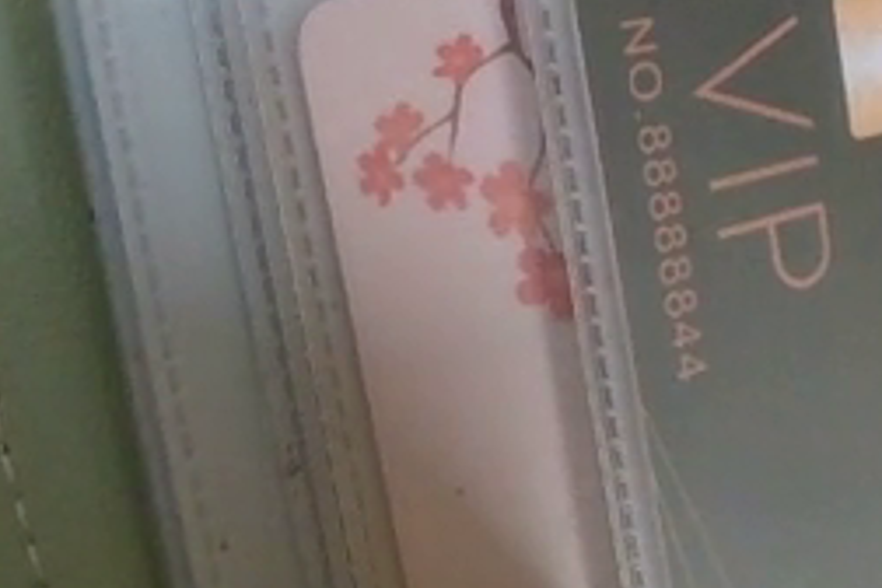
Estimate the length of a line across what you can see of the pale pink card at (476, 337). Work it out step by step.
Real span ≈ 1.4 cm
Edge pixels: (359, 359), (569, 320)
Span in pixels = √((569 − 359)² + (359 − 320)²) = 214 px
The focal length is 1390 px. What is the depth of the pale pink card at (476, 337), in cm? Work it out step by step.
Depth = focal length × real span / span in pixels = 1390 × 1.4 / 214 = 9.1 cm
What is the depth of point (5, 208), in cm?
8.7
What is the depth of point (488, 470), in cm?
9.1
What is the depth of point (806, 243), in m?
0.102
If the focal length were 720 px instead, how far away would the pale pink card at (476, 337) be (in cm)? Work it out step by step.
Depth = focal length × real span / span in pixels = 720 × 1.4 / 214 = 4.7 cm
